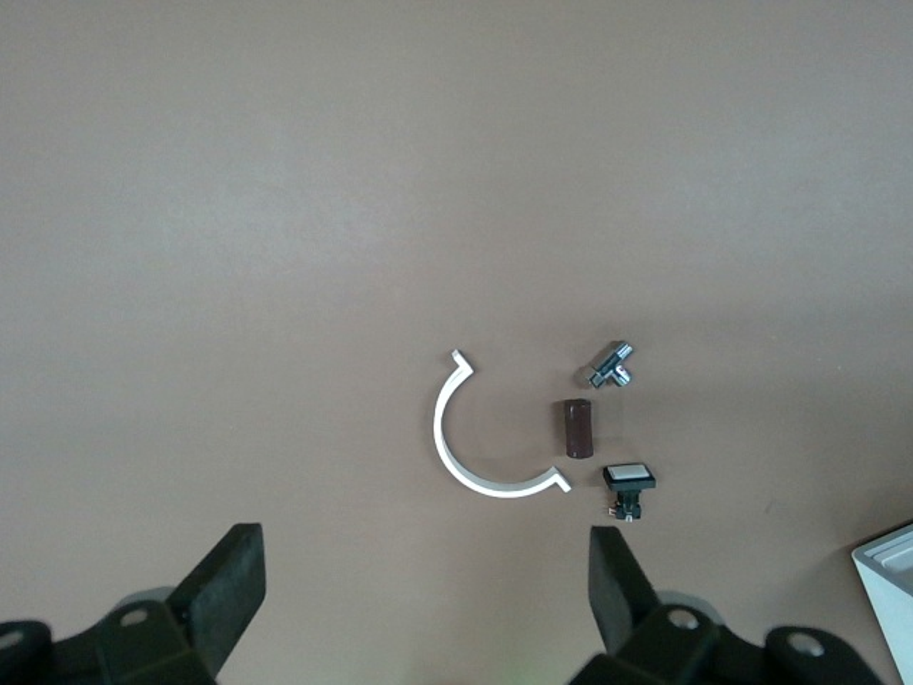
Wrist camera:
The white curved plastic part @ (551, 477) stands 2.2 cm high.
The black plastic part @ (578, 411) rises 2.5 cm from the tabletop.
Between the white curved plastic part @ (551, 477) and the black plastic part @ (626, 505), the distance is 9.2 cm.
